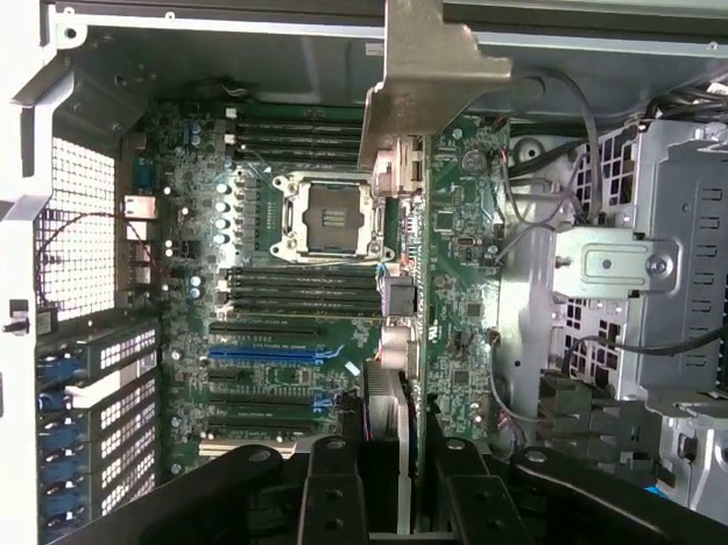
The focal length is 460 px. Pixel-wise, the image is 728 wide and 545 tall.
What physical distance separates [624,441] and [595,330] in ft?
0.271

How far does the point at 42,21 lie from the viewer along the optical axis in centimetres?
22.7

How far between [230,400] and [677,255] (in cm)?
36.0

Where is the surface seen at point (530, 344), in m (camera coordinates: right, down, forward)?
(0.149, 0.064, 0.409)

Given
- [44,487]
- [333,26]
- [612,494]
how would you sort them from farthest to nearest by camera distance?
[44,487]
[333,26]
[612,494]

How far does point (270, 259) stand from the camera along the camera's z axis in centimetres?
38.3

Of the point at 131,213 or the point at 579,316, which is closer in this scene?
the point at 131,213

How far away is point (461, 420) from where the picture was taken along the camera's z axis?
1.298 ft

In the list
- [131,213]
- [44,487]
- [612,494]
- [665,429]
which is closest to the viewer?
[612,494]

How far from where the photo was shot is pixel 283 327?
0.385 m

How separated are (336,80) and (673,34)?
202 mm

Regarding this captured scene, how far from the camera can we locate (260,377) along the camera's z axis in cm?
39.0

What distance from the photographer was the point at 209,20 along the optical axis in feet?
0.753

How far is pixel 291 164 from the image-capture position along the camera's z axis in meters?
0.379

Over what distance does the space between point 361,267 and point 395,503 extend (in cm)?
27.9

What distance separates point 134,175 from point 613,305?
37.8cm

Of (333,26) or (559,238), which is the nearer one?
(333,26)

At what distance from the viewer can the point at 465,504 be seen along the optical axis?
0.082 metres

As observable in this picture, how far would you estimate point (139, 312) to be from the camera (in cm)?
36.6

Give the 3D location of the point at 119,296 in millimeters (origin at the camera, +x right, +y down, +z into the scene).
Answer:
(-189, 18, 349)

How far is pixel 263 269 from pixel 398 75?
1.022 feet

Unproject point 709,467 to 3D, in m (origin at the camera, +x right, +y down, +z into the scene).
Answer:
(0.217, 0.122, 0.284)

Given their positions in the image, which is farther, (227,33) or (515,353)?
(515,353)
